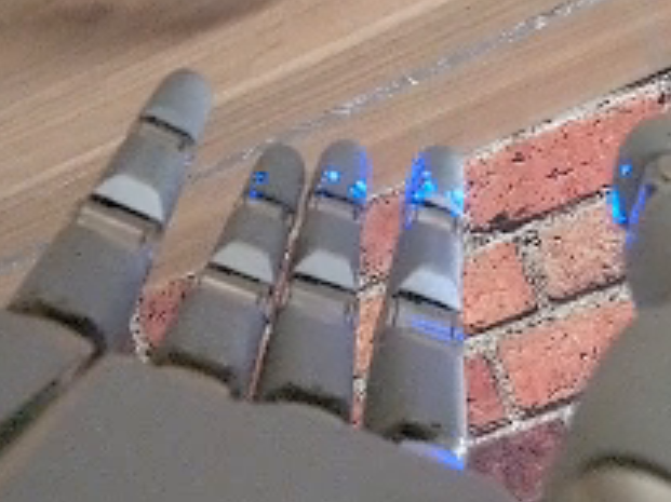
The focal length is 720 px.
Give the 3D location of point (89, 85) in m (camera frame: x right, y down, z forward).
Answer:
(-0.077, -0.049, 0.232)

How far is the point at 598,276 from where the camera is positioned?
57.5 cm

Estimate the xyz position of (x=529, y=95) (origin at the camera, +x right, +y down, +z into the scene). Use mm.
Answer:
(132, -97, 477)

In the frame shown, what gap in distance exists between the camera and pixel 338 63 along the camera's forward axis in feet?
0.962

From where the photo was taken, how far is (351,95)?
13.23 inches

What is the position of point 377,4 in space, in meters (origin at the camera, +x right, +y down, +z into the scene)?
(0.015, -0.081, 0.252)

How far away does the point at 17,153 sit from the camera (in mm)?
263

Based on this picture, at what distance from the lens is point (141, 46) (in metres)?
0.221

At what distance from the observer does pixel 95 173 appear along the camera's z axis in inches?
12.27

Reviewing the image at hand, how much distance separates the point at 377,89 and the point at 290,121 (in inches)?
1.73

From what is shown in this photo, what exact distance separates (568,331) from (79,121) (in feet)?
1.443

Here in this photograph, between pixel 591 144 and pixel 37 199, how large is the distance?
432 mm

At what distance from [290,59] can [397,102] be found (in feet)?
0.375

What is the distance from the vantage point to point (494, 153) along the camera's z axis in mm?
592

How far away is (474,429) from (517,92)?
267mm

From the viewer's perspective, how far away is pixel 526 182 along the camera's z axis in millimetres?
587

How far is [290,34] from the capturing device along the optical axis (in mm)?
250
